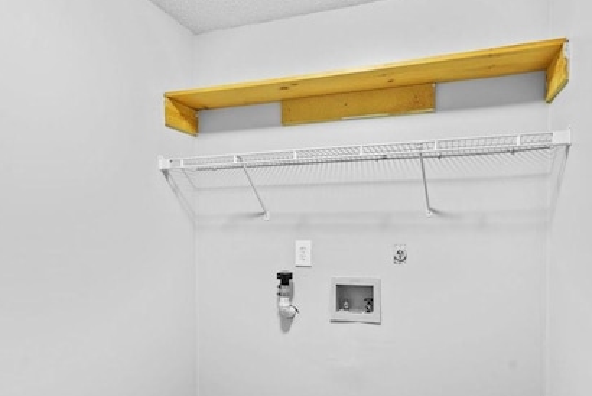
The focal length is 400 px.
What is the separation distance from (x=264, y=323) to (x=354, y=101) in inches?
47.9

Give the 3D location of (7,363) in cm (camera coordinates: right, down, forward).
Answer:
(-92, 53, 125)

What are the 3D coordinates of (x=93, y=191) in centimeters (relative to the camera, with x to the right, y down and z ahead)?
(-81, -2, 162)

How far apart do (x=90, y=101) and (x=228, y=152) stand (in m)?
0.74

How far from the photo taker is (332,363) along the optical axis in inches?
76.6

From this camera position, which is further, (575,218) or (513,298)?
(513,298)

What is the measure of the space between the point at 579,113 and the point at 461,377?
118 cm

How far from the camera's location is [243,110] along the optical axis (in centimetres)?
223

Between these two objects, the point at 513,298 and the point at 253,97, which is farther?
the point at 253,97

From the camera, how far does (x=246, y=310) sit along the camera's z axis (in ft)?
6.96

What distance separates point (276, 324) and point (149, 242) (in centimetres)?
76

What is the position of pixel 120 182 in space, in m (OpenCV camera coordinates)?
(-0.76, -0.06, 1.77)

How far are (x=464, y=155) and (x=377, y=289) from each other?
2.38ft

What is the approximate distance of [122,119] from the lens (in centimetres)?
181

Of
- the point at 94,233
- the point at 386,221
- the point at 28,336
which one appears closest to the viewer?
the point at 28,336

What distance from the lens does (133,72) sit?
190 cm

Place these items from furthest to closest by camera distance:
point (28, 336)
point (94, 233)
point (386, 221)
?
point (386, 221) > point (94, 233) > point (28, 336)

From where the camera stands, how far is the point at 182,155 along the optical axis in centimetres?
219

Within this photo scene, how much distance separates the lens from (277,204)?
2.09 m

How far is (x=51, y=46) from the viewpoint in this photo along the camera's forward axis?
1.52m

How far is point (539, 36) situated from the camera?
178cm

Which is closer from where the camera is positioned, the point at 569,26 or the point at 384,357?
the point at 569,26

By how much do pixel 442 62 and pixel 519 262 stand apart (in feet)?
2.97
